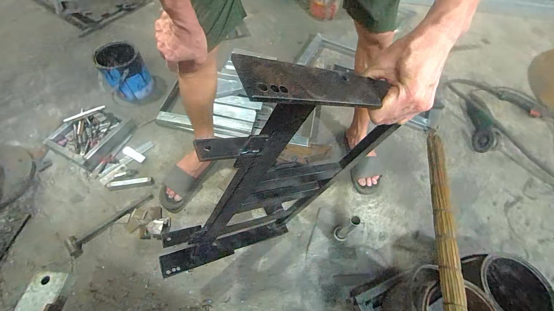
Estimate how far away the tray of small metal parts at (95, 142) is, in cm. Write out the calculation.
Edge pixels: (44, 142), (135, 125)
Actual span ~ 34.7 cm
Span in the image = sqrt((135 - 44)**2 + (142 - 125)**2) = 93 px
Focal length ~ 250 px
Depth = focal length * actual span / span in the image = 250 * 34.7 / 93 = 93.3 cm
